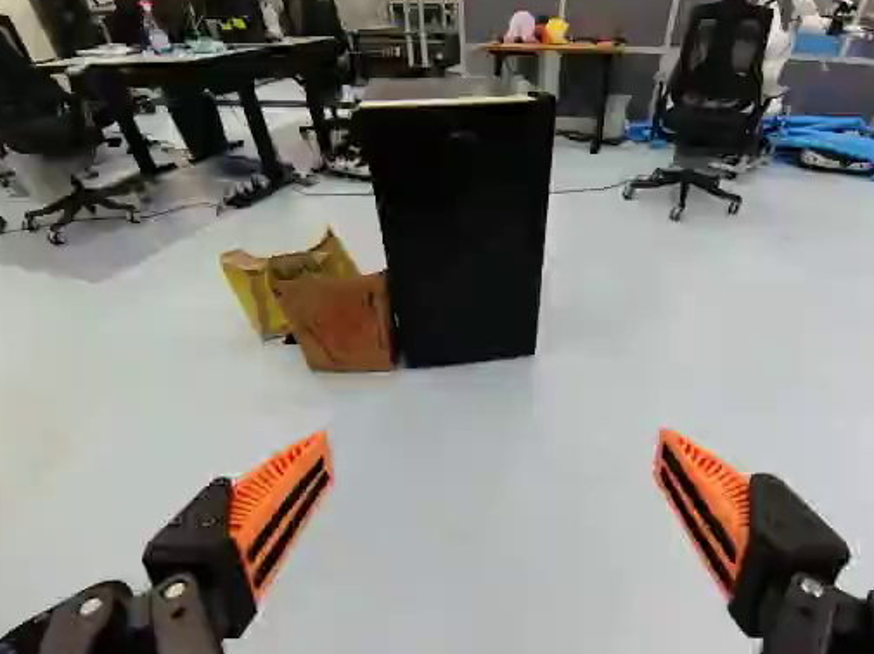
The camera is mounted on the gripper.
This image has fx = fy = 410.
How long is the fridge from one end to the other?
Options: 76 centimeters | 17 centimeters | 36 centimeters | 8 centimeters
76 centimeters

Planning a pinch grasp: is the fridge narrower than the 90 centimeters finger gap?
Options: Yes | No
Yes

